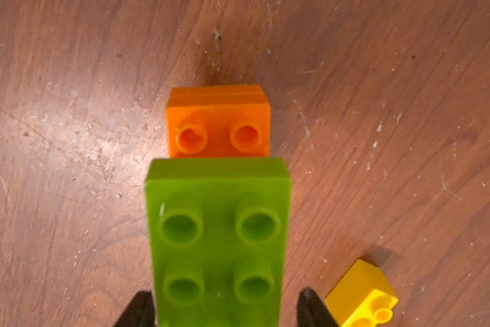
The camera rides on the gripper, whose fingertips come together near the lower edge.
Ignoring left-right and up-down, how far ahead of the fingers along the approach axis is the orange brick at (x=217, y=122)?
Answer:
1.1in.
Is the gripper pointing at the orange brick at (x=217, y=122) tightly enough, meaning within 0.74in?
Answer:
No.
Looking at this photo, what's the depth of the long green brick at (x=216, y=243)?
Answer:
3.0in.
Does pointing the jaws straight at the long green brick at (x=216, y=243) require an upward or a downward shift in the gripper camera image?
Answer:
Up.
